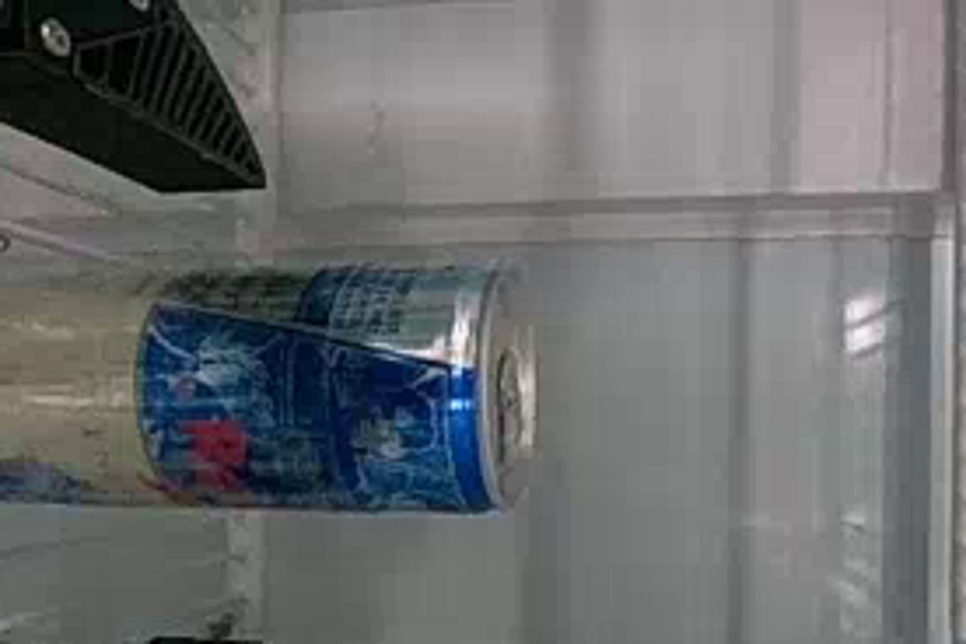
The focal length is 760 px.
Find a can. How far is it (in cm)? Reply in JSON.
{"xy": [320, 390], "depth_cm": 14.0}
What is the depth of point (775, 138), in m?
0.292
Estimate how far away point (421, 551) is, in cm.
31.7
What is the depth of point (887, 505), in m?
0.295
